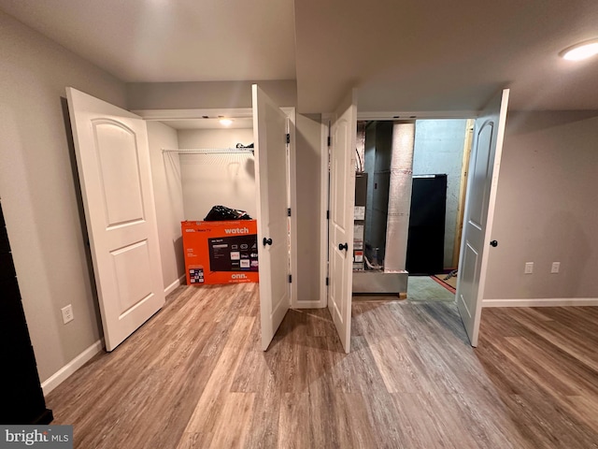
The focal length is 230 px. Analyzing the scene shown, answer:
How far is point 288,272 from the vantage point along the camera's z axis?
2377 millimetres

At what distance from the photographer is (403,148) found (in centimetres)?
249

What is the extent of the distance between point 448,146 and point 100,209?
168 inches

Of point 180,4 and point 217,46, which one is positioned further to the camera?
point 217,46

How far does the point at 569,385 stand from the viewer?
1.48 meters

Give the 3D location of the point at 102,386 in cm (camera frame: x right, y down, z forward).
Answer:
(-132, 109, 152)

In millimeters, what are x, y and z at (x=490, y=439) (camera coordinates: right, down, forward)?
(1002, 1125, 1185)

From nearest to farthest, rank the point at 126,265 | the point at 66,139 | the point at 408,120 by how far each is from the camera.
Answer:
the point at 66,139 < the point at 126,265 < the point at 408,120

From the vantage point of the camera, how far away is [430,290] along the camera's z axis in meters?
2.93

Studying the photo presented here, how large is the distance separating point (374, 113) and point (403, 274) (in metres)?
1.80

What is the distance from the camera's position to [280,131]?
1976 mm

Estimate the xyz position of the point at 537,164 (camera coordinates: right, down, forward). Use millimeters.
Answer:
(2366, -597, 2238)

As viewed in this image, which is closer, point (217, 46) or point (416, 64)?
point (416, 64)

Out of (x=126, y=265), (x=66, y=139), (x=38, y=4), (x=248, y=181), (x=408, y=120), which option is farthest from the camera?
(x=248, y=181)

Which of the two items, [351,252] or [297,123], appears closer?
[351,252]

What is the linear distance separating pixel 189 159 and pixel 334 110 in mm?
2250

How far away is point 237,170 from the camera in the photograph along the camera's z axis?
3369mm

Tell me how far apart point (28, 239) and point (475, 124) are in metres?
3.53

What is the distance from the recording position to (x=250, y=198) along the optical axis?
11.3 ft

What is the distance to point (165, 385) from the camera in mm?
1525

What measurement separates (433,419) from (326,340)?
33.8 inches

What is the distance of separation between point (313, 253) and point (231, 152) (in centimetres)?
178

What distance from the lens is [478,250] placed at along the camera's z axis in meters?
1.82
